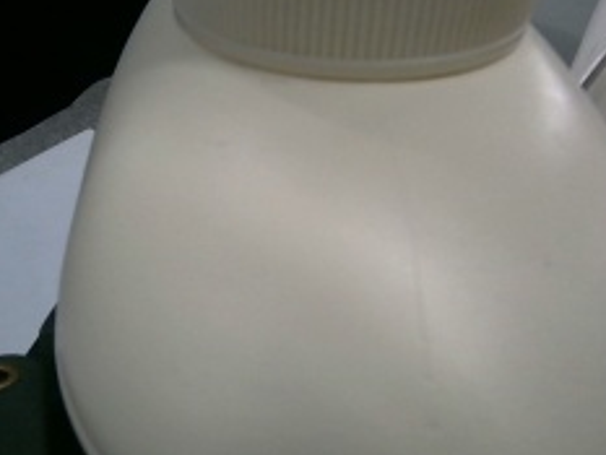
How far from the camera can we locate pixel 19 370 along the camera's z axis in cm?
7.9

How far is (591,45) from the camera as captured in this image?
159.6 centimetres

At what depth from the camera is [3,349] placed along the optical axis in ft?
1.114

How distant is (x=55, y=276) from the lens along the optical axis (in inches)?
15.22

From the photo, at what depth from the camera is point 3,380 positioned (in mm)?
77

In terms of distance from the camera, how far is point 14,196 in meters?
0.443

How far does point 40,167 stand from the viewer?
470mm
